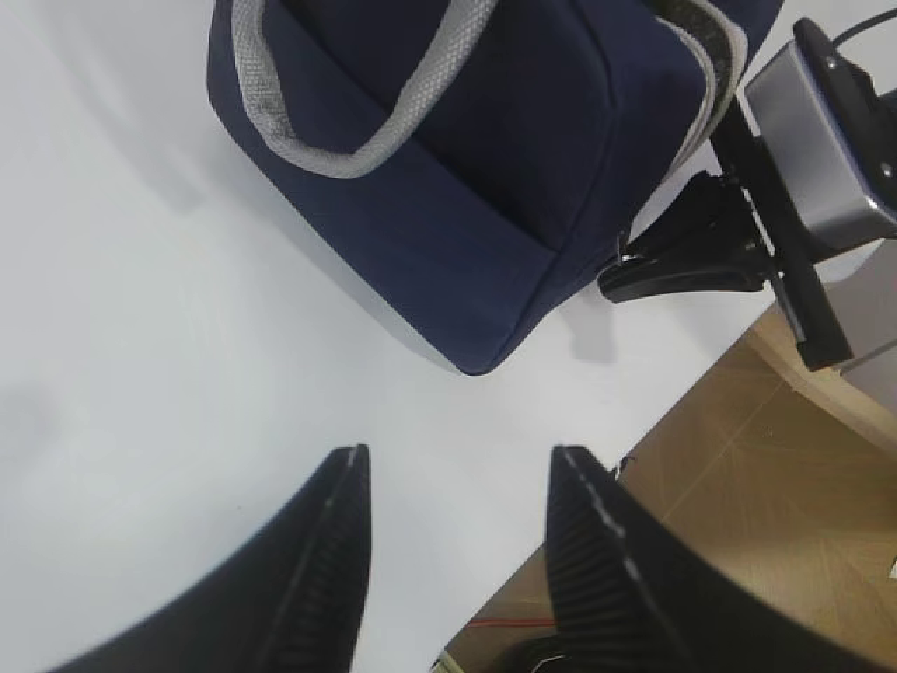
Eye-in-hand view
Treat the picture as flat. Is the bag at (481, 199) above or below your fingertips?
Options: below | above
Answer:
above
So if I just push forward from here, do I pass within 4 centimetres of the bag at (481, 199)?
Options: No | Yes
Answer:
Yes
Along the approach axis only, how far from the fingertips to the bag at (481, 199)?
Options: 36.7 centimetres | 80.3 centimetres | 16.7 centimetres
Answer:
16.7 centimetres
